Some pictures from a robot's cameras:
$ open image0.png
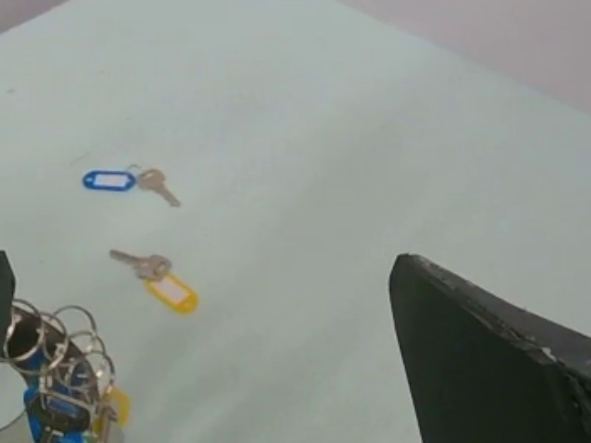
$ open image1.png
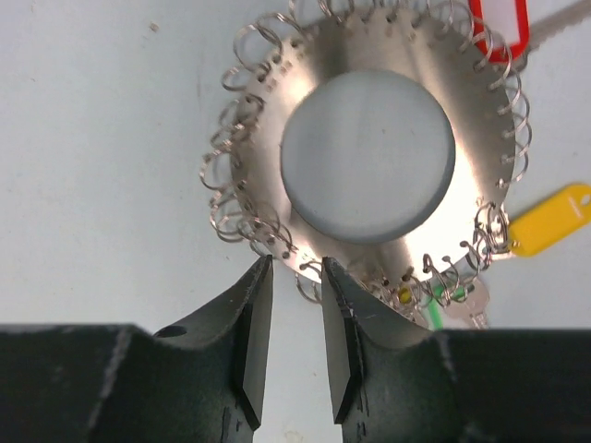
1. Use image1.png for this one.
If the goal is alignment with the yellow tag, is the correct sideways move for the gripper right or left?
Right
